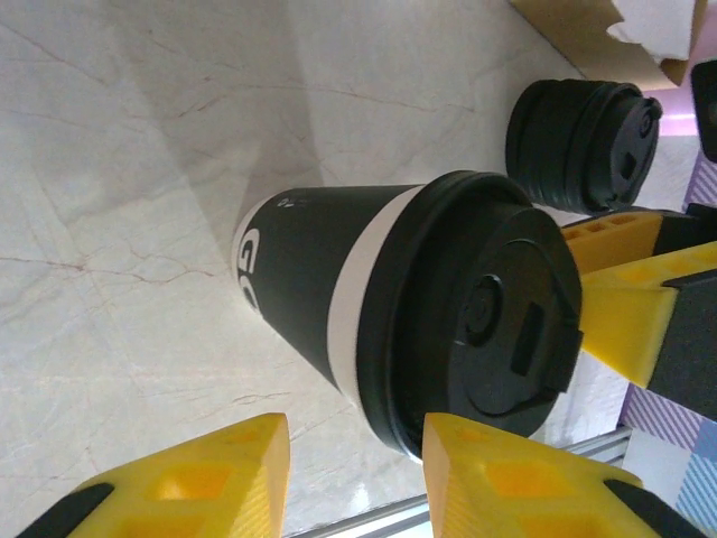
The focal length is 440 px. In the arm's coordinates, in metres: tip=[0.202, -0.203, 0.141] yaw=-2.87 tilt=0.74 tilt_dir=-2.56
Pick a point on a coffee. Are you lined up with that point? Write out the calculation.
Coffee: pixel (370, 303)
Spot straight below the gripper: (160, 300)
Offset right in the image ≈ 0.018 m
Offset up in the image ≈ 0.022 m
Image right, in the arm's axes = (cos(yaw), sin(yaw)) = (cos(-2.87), sin(-2.87)) = (-0.963, -0.268)
Image up, in the arm's axes = (-sin(yaw), cos(yaw)) = (0.268, -0.963)
Move = offset right × image right + offset up × image up = 0.018 × (-0.963, -0.268) + 0.022 × (0.268, -0.963) = (-0.011, -0.026) m
New position = tip + move = (0.202, -0.203) + (-0.011, -0.026) = (0.191, -0.229) m
Distance to move = √((-0.011)² + (-0.026)²) = 0.028 m
Lined up (within 0.02 m)? 0.028 ≥ 0.02, so no
